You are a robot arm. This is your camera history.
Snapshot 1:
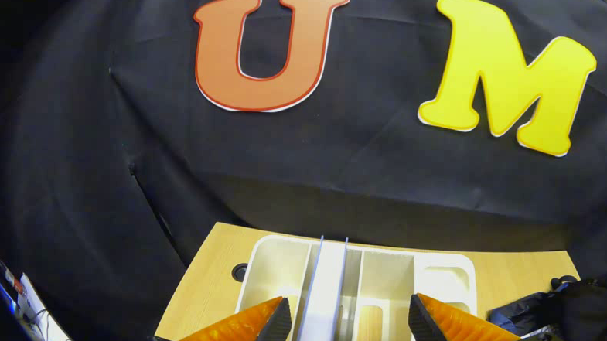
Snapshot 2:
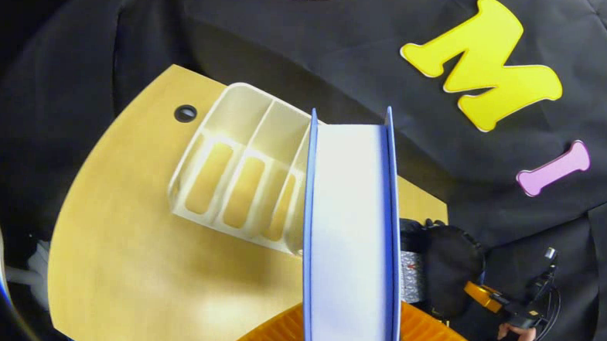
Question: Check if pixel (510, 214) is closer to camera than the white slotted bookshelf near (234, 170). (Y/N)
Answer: N.

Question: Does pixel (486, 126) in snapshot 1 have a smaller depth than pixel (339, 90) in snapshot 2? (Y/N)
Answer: Y.

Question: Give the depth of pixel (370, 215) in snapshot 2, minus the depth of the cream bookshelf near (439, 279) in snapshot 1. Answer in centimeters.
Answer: -17.3 centimetres.

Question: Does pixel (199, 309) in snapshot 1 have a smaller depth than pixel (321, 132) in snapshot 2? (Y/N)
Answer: N.

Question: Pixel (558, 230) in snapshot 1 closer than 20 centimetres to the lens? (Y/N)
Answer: N.

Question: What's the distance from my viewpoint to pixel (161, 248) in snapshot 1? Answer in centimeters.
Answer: 68.2 centimetres.

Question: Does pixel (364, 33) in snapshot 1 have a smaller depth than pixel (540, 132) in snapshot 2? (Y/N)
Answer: Y.

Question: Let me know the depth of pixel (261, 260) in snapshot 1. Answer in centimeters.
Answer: 35.7 centimetres.

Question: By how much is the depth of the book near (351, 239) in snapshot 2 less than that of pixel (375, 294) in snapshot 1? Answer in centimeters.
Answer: 28.5 centimetres.

